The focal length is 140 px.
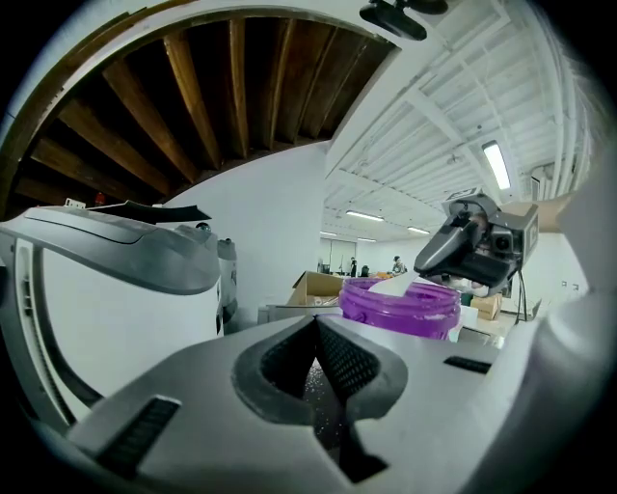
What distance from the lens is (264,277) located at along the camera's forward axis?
1.414 metres

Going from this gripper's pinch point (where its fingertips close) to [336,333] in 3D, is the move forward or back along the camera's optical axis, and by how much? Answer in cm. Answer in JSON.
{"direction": "back", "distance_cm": 2.7}

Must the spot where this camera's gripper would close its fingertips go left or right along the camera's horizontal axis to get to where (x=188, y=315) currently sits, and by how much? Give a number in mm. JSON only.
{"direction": "left", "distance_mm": 208}

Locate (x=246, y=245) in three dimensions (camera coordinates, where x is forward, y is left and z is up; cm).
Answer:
(133.0, 62.7, -0.3)

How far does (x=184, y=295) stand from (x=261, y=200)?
1.326 m

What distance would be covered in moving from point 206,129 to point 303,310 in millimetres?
1284

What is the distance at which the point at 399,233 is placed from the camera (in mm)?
4747

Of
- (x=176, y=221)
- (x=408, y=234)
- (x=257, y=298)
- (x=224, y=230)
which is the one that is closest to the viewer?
(x=176, y=221)

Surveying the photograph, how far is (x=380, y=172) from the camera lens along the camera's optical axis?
221.7 centimetres

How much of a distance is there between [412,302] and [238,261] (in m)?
1.437

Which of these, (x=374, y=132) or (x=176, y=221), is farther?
(x=374, y=132)

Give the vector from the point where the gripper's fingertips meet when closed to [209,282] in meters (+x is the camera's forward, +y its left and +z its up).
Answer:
(0.161, 0.227, -0.026)

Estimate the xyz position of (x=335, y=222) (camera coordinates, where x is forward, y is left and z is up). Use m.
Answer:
(4.563, -0.773, 0.728)

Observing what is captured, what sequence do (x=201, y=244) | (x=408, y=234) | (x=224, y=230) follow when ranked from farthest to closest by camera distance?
(x=408, y=234) → (x=224, y=230) → (x=201, y=244)

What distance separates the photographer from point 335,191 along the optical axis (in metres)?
3.056

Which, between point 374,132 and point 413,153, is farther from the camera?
point 413,153

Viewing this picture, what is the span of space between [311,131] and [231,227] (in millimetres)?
1301

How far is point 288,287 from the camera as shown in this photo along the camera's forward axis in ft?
4.999

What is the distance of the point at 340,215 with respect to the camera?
410.3 centimetres

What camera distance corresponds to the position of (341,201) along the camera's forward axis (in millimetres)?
3537

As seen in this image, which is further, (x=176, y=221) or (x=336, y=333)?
(x=176, y=221)

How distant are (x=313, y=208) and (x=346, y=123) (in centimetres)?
95.3

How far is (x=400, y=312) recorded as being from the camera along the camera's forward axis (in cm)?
11.6

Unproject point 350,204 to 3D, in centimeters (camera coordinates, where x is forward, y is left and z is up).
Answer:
(362.3, -100.0, 106.5)

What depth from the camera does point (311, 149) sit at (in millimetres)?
1524

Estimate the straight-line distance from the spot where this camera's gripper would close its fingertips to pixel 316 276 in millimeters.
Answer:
920

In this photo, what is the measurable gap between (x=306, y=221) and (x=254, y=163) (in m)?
0.809
